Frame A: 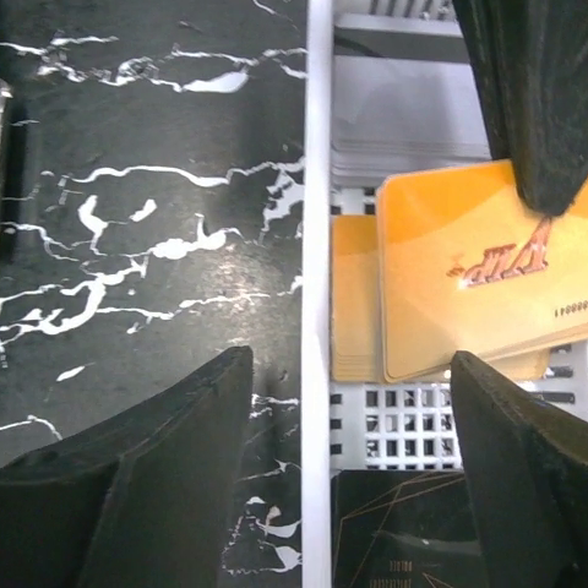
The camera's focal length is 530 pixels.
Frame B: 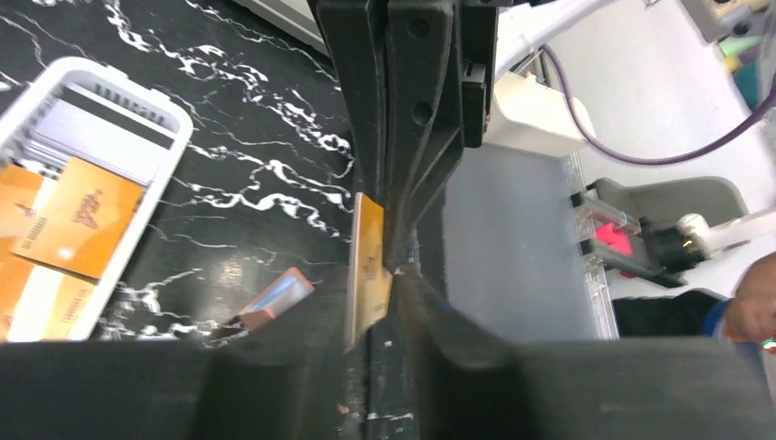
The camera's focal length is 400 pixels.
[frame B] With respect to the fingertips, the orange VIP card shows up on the left side of the frame.
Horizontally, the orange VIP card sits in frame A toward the right.
